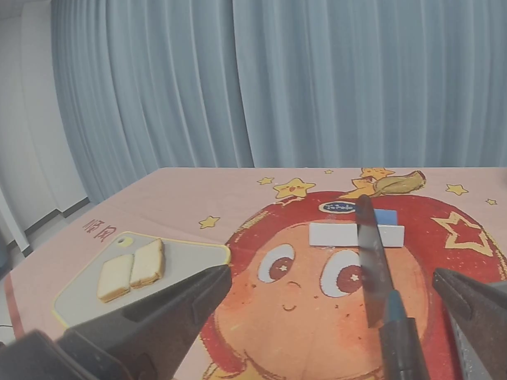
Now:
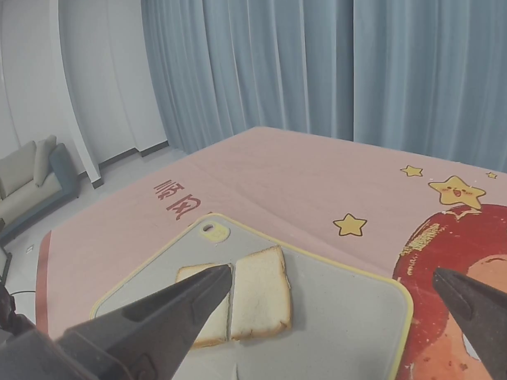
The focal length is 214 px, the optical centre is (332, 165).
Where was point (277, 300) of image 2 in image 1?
[155, 263]
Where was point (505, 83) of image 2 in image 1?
[368, 95]
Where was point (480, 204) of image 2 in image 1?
[306, 193]
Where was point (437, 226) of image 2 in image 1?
[265, 212]
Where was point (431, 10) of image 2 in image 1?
[301, 45]
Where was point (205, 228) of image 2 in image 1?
[119, 241]
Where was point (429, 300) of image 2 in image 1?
[242, 253]
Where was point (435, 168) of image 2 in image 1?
[284, 175]
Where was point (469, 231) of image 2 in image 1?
[288, 212]
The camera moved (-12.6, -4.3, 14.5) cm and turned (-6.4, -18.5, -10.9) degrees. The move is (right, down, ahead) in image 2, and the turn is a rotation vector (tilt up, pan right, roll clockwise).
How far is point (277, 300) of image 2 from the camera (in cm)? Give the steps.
Same point in image 1: (155, 263)
Lens distortion: too large to triangulate
Depth ≈ 14.7 cm
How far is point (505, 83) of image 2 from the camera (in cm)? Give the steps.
Same point in image 1: (368, 95)
Lens distortion: too large to triangulate
Depth ≈ 59.5 cm
